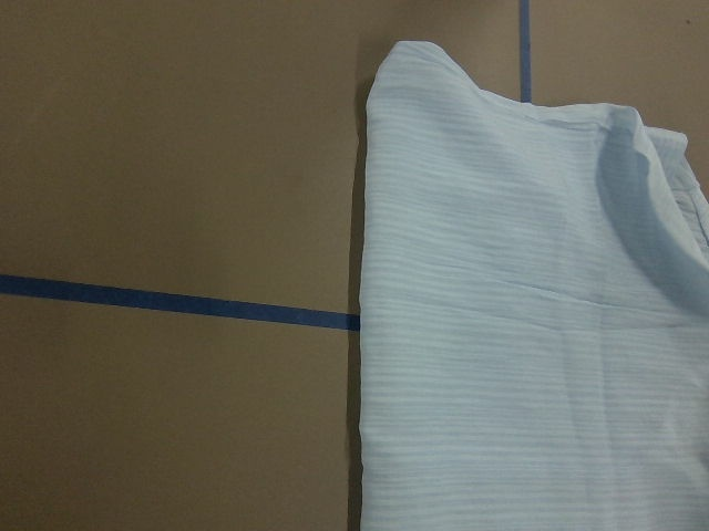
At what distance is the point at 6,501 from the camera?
24.7 centimetres

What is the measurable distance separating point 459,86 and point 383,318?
0.178 m

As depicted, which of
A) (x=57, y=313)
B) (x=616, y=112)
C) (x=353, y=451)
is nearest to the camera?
(x=57, y=313)

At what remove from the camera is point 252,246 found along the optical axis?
310 millimetres

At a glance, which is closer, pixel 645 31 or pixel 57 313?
pixel 57 313

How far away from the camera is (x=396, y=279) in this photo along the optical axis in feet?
1.091

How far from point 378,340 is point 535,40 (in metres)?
0.284

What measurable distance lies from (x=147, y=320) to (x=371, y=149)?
0.179m

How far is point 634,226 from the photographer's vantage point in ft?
1.335

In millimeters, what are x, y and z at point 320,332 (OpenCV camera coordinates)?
(-21, 39, 312)

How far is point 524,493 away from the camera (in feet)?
1.078

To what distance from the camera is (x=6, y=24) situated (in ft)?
0.968

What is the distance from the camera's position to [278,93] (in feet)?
1.110

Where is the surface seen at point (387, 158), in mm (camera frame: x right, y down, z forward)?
(22, -75, 353)

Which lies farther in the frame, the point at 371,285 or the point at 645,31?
the point at 645,31

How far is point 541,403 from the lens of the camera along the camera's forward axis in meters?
0.347

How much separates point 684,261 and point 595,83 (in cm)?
16.3

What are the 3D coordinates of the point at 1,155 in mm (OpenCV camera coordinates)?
(-193, -62, 280)

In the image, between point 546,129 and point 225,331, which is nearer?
point 225,331

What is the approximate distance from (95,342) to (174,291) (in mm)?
48

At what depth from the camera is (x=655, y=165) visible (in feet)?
1.408

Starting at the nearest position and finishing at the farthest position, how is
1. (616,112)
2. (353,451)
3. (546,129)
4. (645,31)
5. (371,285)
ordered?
(353,451), (371,285), (546,129), (616,112), (645,31)

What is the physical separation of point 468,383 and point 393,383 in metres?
0.052
